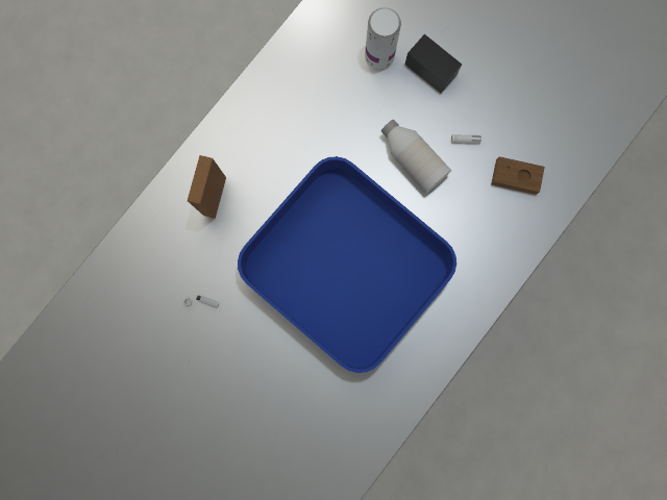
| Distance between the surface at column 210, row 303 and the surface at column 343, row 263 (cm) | 24 |
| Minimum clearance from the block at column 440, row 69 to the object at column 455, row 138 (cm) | 8 |
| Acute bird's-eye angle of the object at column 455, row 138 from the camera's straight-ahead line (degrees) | 86 |
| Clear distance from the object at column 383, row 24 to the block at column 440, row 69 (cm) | 2 |
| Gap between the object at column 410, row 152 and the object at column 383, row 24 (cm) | 10 |
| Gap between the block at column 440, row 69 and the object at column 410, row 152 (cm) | 9 |
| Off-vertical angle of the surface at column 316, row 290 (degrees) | 90 |
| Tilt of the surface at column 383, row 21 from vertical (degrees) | 90 |
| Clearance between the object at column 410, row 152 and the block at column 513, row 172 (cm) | 8 |
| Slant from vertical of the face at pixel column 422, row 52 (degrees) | 90 |
